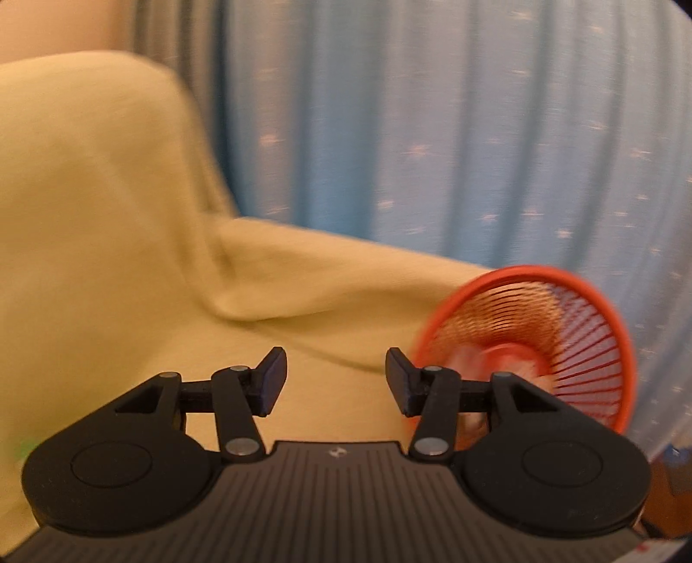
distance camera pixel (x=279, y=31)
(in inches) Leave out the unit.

15.9

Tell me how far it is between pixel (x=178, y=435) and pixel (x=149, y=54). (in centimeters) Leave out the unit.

65.3

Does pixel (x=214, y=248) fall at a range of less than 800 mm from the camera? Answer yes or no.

Yes

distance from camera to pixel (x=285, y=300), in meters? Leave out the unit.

0.450

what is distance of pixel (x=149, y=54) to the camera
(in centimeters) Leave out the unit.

41.9

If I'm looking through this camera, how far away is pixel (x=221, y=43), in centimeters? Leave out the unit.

43.3

